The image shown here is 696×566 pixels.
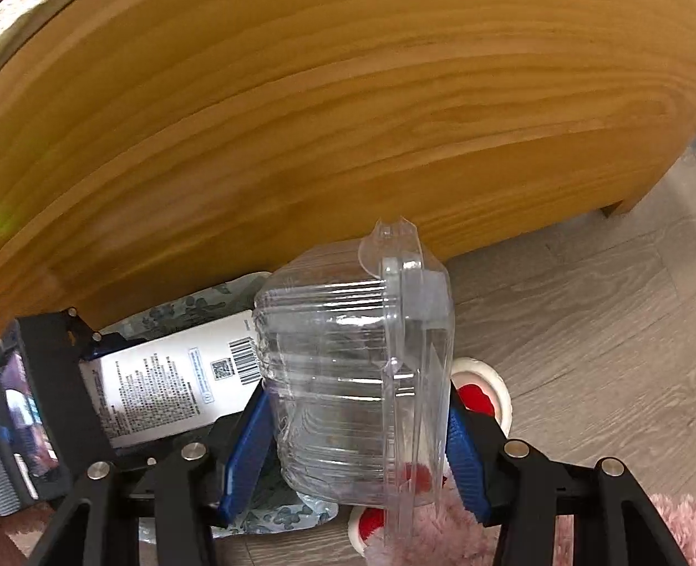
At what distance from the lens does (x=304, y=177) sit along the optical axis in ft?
0.603

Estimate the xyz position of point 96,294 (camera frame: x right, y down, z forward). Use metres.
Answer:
(-0.194, 0.007, 0.212)

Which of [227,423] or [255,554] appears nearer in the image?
[227,423]

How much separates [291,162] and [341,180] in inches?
1.42

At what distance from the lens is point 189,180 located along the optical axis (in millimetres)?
157

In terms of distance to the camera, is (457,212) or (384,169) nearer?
(384,169)

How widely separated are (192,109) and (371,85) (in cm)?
7.9

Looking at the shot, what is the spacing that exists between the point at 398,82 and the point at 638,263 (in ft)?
1.748

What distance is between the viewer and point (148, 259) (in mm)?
202

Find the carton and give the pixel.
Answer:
[164, 383]

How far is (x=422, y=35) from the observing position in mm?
115

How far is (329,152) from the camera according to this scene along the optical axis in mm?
172

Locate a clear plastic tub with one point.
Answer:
[348, 373]

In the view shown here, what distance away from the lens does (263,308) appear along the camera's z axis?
0.341 ft

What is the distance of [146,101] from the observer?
107mm

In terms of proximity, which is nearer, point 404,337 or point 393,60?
point 404,337

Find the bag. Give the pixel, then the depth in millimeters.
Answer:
(293, 516), 161 millimeters

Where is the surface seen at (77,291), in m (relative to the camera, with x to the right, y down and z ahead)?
(-0.206, 0.004, 0.199)

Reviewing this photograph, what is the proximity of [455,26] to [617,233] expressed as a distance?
0.515m

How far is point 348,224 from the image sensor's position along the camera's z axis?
0.239 m
